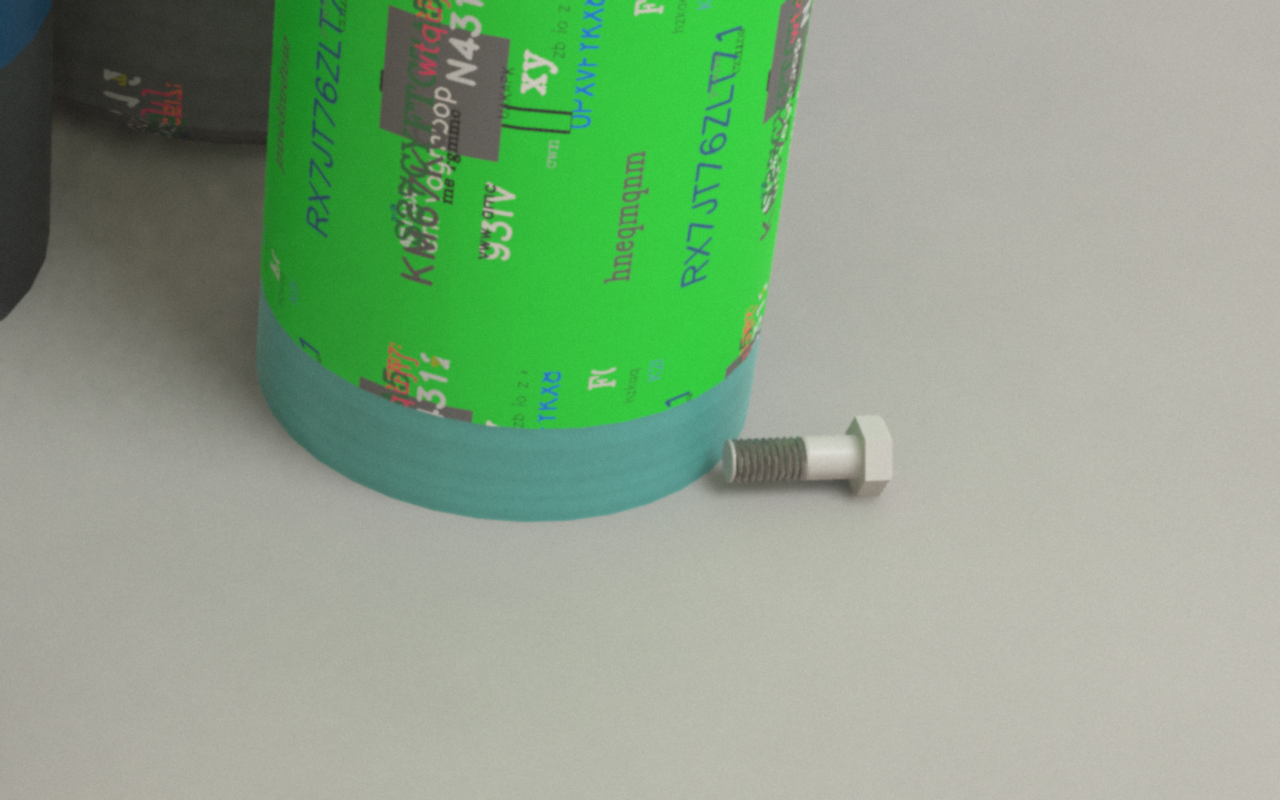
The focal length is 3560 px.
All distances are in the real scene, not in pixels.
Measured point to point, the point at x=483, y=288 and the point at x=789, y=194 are 0.10 metres apart.
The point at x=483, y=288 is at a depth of 0.44 metres.
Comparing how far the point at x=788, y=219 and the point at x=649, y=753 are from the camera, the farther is the point at x=788, y=219.
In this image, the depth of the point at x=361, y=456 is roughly 0.46 metres.
